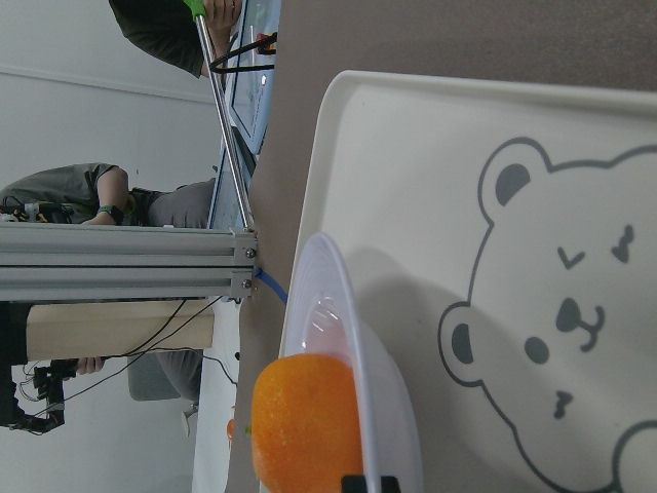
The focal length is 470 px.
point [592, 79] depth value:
156mm
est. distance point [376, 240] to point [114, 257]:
267mm
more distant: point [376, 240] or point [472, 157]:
point [376, 240]
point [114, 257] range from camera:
424mm
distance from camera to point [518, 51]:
185mm
